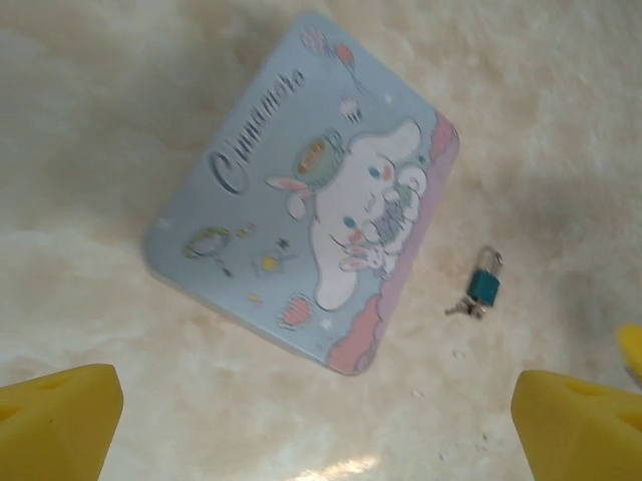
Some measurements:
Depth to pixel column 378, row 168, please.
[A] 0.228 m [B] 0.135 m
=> A
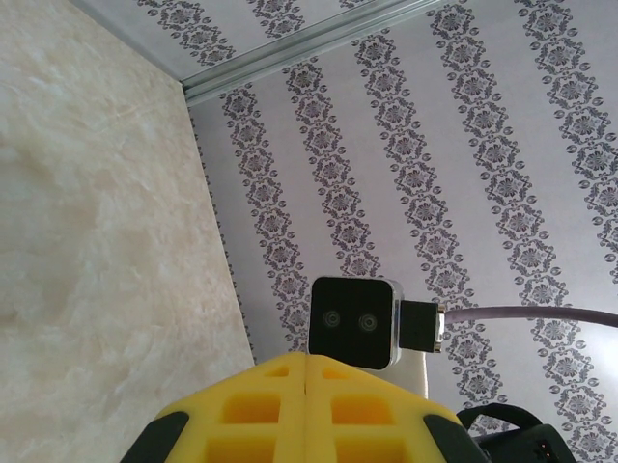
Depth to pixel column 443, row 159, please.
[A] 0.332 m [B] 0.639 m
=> B
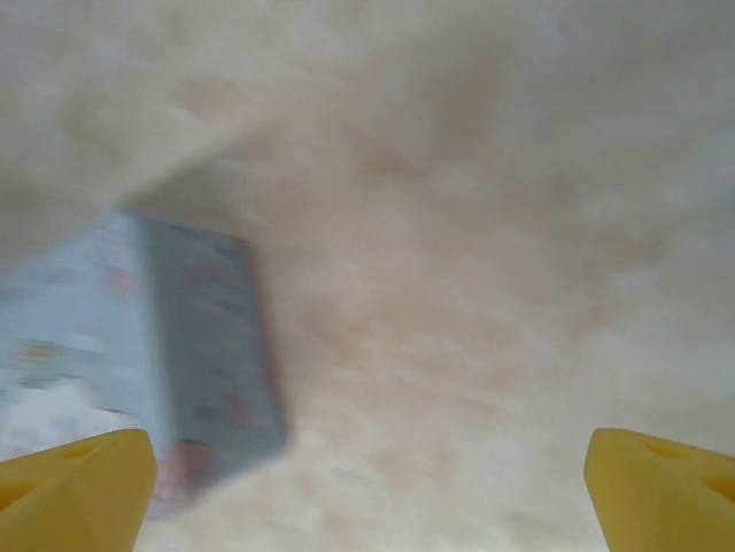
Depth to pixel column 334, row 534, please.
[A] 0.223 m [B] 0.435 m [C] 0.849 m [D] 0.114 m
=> A
